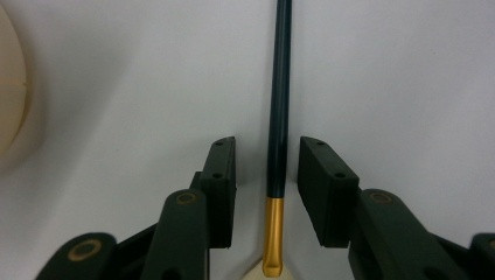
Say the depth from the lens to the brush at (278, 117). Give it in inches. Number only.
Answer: 4.1
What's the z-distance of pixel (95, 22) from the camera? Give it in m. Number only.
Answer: 0.104
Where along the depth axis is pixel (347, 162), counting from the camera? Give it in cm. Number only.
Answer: 11.0
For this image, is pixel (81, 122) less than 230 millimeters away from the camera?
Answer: Yes.
